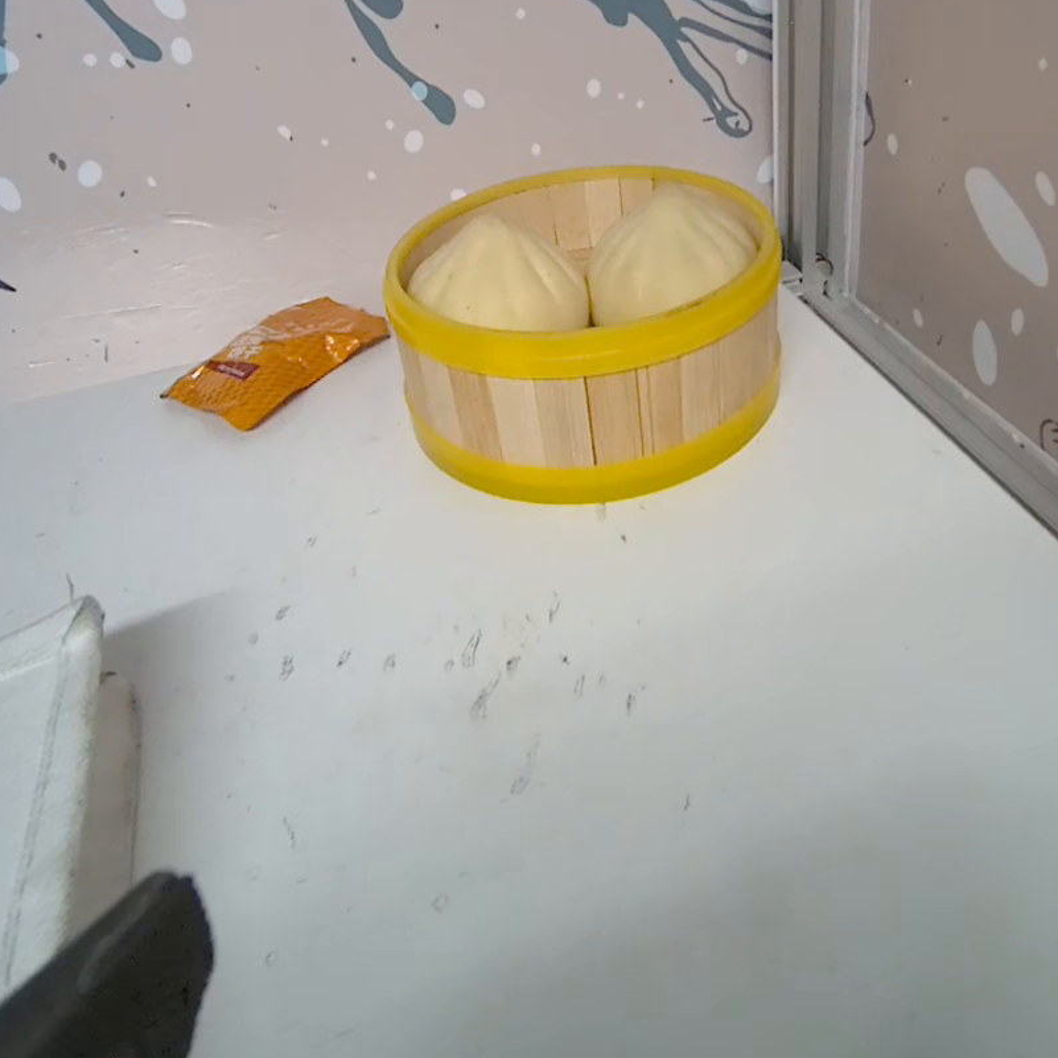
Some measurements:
To line the orange snack packet at (304, 342) up vertically with the yellow-rimmed bamboo steamer in the picture, must the orange snack packet at (304, 342) slide to the left?
(A) yes
(B) no
Answer:
(B) no
One person says the yellow-rimmed bamboo steamer is left of the orange snack packet at (304, 342) in the camera view; another says right. Which word did the mistaken person use: right or left?
(A) right
(B) left
Answer:
(B) left
